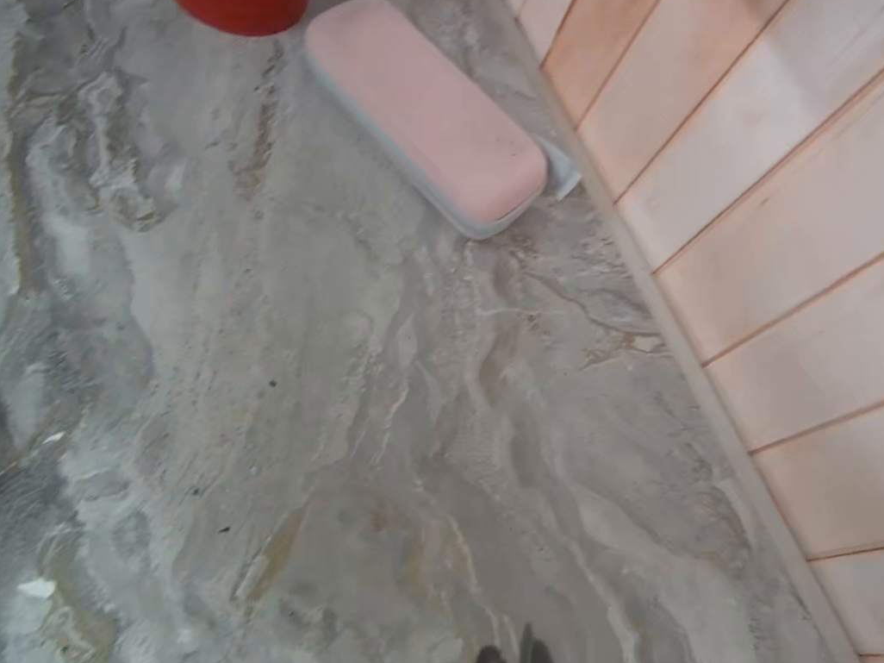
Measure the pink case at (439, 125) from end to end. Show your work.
Real size: about 17.4 cm
Endpoints: (327, 10), (522, 211)
Size in the image = sqrt((522 - 327)^2 + (211 - 10)^2) = 280 px
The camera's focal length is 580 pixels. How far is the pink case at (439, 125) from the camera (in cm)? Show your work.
Distance = focal length * real size / size in the image = 580 * 17.4 / 280 = 36.0 cm
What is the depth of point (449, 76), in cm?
38.1
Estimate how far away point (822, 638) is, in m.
0.366
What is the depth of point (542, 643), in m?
0.309
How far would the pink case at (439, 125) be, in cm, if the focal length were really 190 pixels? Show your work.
Distance = focal length * real size / size in the image = 190 * 17.4 / 280 = 11.8 cm
